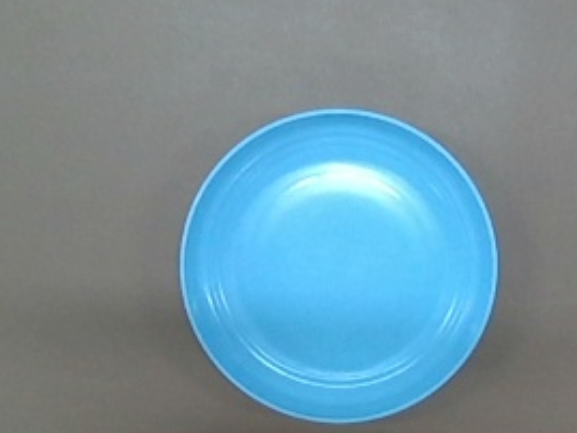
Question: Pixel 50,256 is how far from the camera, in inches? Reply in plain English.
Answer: From where the picture was taken, pixel 50,256 is about 21.8 in away.

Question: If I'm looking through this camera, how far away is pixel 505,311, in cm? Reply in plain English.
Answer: The camera sees pixel 505,311 at a depth of 53.7 cm.

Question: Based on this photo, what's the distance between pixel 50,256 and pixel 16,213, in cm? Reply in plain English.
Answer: Pixel 16,213 lies at a distance from pixel 50,256 of about 3.4 cm.

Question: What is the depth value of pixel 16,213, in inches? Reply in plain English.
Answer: Looking through the camera, pixel 16,213 is about 21.7 in away.

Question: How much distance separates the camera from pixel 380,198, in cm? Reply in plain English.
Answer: Pixel 380,198 sits 53.0 cm from the camera.

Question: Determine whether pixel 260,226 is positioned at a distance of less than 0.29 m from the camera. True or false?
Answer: False

